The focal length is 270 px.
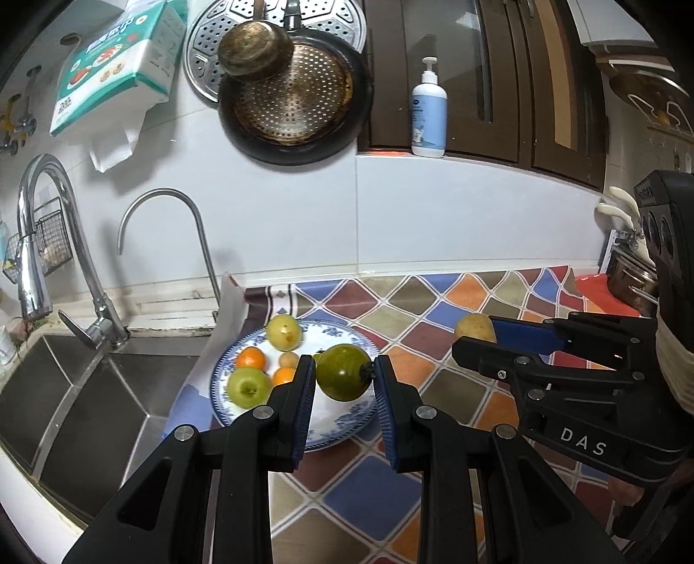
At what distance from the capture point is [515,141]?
413 millimetres

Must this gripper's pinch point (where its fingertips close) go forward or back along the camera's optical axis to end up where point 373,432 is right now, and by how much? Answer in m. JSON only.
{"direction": "forward", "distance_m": 0.117}

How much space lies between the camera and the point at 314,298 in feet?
1.47

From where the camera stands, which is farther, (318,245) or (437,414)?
(318,245)

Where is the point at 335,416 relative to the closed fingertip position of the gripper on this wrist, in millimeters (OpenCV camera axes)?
(-9, 93, 130)

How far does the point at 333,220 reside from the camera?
0.42m

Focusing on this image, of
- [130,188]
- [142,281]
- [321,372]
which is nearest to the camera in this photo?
[321,372]

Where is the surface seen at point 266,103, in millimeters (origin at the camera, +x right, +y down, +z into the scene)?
(-103, -257, 277)

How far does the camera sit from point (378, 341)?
0.37 meters

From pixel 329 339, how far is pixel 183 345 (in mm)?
259

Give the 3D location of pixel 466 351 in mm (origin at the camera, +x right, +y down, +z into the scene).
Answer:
(70, 32, 138)

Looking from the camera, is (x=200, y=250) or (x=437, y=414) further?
(x=200, y=250)

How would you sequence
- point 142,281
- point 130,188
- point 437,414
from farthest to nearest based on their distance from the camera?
point 142,281
point 130,188
point 437,414

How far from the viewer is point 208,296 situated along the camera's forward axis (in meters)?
0.45

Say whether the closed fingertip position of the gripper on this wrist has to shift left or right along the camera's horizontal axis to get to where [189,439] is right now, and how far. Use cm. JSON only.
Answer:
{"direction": "left", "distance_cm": 4.6}

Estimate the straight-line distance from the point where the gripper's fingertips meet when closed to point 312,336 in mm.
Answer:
252

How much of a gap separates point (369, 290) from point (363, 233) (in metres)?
0.10

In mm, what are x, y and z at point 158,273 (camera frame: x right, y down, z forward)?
(-365, -43, 431)

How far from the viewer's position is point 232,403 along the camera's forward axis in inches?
9.99

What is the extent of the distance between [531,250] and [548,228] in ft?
0.22

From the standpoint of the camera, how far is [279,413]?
0.273 ft

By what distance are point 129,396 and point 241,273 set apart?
29.2 centimetres

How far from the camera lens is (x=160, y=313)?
0.45 m

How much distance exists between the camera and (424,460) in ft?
0.21

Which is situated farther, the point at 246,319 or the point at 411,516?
the point at 246,319

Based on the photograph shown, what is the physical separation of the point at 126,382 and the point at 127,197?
1.076ft

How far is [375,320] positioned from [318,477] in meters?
0.26
